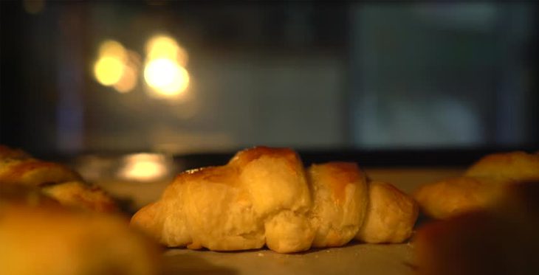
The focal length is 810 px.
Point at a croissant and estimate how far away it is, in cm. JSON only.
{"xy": [277, 206], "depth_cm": 29.5}
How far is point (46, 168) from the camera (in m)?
0.31
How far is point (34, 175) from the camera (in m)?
0.31
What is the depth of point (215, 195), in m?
0.30
